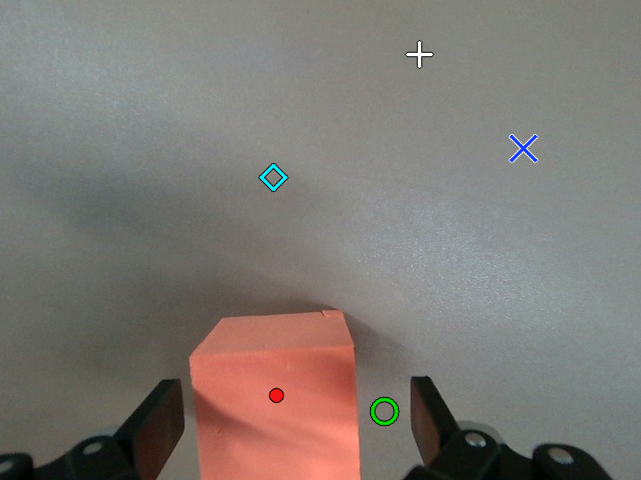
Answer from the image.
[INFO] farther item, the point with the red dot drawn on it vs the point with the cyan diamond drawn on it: the point with the cyan diamond drawn on it
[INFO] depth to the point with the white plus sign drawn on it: 19.6 cm
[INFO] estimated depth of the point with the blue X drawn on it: 20.0 cm
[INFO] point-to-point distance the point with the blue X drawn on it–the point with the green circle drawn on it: 15.6 cm
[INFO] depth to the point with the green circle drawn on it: 20.5 cm
